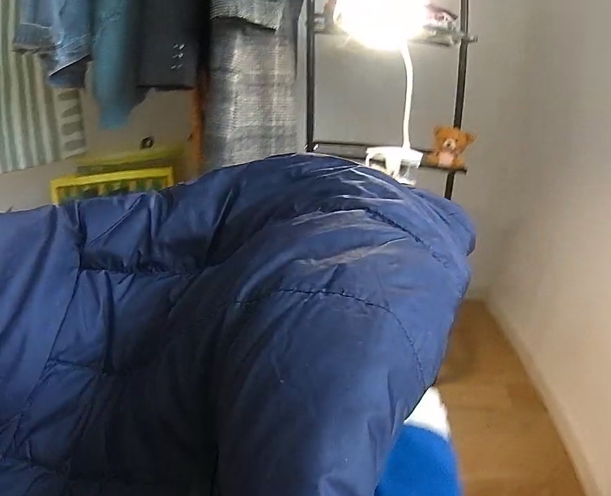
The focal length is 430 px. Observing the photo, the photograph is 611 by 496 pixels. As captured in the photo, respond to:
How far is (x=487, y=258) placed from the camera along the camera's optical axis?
1.493 meters

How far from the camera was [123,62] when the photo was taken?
2.204ft

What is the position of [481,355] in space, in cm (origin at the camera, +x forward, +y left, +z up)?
(124.7, -56.7, -31.5)

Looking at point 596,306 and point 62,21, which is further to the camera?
point 596,306

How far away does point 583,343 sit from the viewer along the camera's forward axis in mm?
946

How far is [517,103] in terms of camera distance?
1292mm

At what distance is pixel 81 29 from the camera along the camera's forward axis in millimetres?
663

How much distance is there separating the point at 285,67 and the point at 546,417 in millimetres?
1095

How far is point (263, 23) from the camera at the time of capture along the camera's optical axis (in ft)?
2.223

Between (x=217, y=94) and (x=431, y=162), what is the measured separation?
48.9 cm

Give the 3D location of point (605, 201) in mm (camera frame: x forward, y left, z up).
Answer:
(903, -769, 168)

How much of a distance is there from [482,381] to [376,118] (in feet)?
2.654

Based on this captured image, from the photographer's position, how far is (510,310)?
136.9cm

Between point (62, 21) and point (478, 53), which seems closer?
point (62, 21)

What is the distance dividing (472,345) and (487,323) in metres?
0.174

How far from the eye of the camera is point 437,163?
3.087 ft

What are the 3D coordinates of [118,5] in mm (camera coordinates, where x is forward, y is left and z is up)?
(629, 309, 460)

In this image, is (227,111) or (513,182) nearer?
(227,111)

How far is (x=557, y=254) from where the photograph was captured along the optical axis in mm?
1115

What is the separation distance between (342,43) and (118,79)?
641 mm

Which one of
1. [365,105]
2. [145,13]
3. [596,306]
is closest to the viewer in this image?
[145,13]

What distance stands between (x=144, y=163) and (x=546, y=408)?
4.301ft

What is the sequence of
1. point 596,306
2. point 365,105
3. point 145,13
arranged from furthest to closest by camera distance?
point 365,105 → point 596,306 → point 145,13
